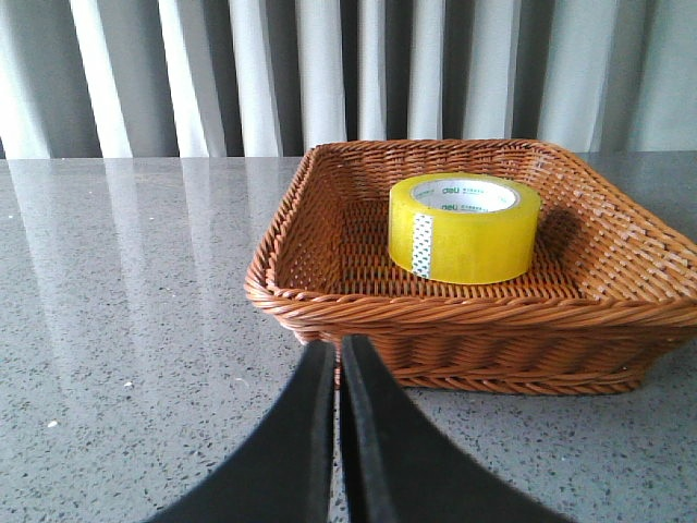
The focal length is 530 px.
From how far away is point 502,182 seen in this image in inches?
17.02

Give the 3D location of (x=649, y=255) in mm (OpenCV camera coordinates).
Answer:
(179, 11, 320)

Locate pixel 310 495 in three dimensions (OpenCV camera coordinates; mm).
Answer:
(-4, 30, 63)

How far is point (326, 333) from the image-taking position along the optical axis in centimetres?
26.8

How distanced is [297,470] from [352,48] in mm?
725

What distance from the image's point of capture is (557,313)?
9.62 inches

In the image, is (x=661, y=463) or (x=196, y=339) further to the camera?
(x=196, y=339)

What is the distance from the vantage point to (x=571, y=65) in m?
0.713

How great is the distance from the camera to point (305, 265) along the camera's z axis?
350mm

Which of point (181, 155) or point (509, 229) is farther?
point (181, 155)

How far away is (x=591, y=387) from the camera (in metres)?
0.285

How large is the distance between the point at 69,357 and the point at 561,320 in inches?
11.23

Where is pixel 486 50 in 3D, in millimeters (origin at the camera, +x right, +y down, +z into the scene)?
(180, -245, 706)

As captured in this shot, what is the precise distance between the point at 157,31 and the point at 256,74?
0.155m

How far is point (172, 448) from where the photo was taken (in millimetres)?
261

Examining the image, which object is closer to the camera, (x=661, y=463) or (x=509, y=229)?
(x=661, y=463)

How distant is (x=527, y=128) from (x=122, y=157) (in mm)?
589

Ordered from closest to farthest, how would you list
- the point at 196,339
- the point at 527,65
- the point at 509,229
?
the point at 196,339 < the point at 509,229 < the point at 527,65

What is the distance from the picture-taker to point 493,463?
0.248 meters

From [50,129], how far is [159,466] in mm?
683

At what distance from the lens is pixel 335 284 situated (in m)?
0.387

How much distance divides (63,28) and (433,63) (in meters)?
0.512

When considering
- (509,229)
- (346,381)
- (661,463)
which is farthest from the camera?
(509,229)
